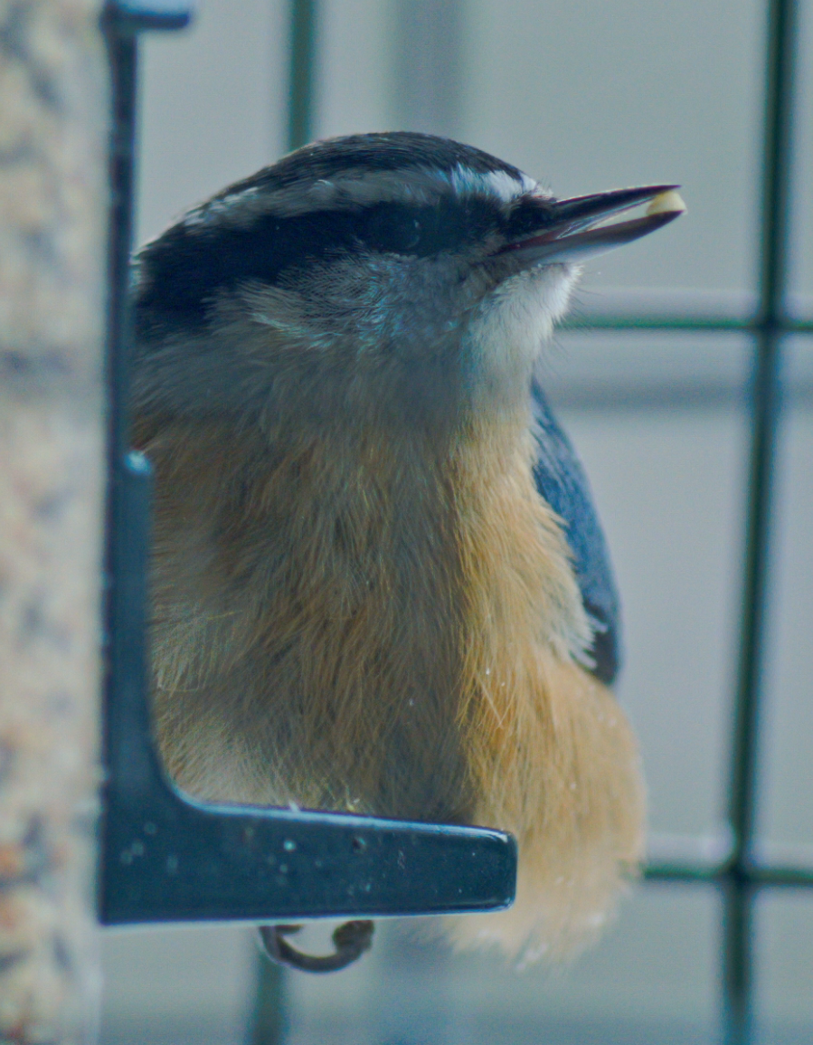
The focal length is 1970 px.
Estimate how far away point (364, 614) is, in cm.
16.5
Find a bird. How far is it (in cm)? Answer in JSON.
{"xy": [389, 514], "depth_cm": 16.8}
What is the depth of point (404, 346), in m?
0.170
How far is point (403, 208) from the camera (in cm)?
17.0
